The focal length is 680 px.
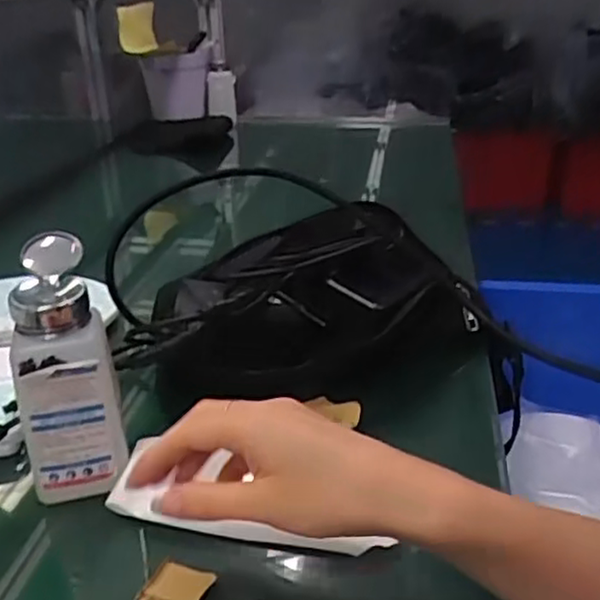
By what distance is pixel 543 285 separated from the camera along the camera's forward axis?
31.10 inches

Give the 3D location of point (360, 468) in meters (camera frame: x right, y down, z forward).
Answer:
(0.027, 0.075, 0.300)

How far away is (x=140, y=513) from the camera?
0.384 m

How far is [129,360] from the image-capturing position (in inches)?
17.48

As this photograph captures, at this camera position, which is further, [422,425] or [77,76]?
[77,76]

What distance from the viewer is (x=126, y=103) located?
4.584 ft

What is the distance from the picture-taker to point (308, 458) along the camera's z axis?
299 mm

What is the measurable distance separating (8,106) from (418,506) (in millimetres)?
1258

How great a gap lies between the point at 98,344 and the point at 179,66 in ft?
3.000

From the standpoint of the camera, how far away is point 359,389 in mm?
502

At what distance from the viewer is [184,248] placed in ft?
4.898

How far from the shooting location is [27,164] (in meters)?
1.344

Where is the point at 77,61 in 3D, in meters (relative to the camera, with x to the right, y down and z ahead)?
(-0.433, -0.463, 1.331)

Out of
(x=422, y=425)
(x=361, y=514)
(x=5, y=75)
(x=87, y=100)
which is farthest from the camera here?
(x=87, y=100)

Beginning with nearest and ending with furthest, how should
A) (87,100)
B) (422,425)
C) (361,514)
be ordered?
(361,514) < (422,425) < (87,100)

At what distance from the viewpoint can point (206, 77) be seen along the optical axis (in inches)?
49.05

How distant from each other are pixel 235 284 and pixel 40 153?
96.8 cm

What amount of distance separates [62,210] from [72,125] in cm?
20.5

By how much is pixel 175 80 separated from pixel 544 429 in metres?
0.871

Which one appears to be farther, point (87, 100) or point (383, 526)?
point (87, 100)

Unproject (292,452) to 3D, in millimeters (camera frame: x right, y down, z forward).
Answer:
(-3, 68, 300)

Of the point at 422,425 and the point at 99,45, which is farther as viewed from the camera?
the point at 99,45

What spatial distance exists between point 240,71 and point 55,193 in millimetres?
926
